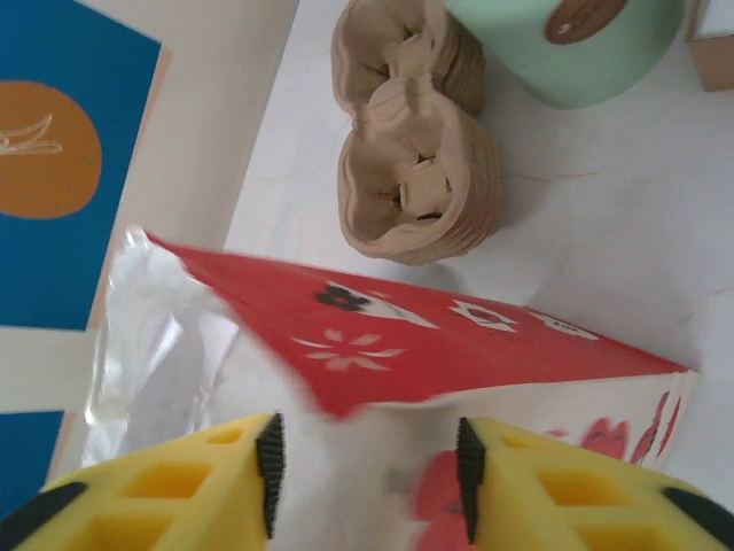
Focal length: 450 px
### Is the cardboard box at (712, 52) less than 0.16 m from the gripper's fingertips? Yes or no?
no

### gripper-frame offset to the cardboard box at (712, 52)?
right by 0.174 m; up by 0.071 m; forward by 0.187 m

